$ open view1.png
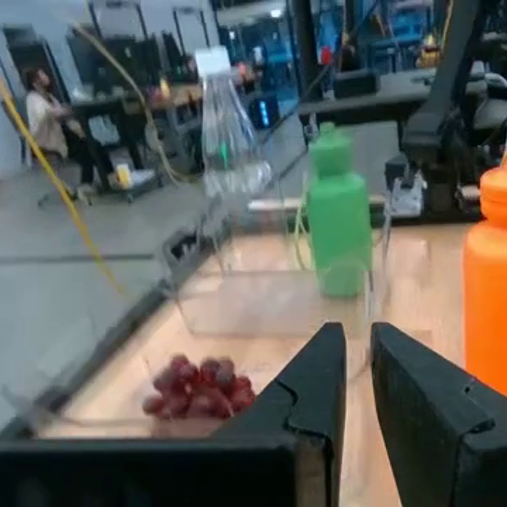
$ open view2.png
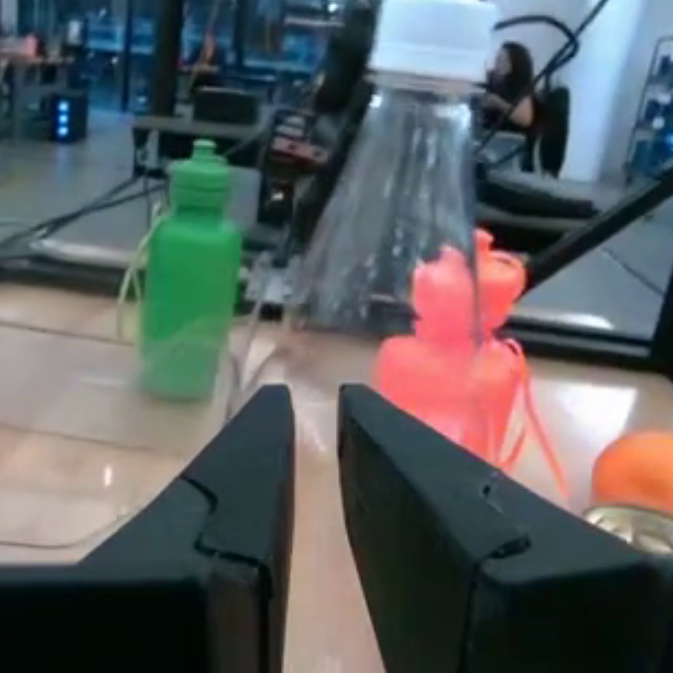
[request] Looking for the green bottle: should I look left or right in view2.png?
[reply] Left.
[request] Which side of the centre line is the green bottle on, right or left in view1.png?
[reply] Right.
